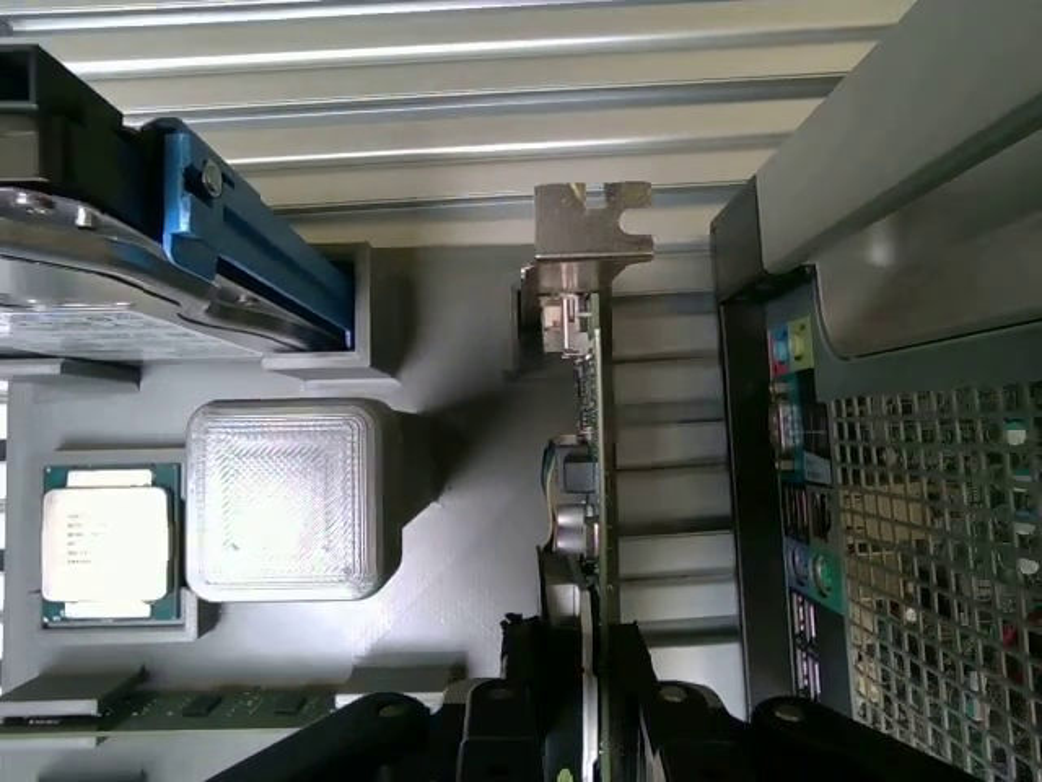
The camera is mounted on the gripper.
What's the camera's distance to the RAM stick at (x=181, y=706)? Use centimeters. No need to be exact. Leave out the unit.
21
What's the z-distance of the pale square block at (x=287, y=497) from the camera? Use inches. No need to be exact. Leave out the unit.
3
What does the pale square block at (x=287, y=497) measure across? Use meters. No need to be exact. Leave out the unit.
0.03
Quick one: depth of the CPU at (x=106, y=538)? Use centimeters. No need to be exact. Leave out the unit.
21
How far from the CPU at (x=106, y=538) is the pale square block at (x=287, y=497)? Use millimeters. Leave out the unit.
166
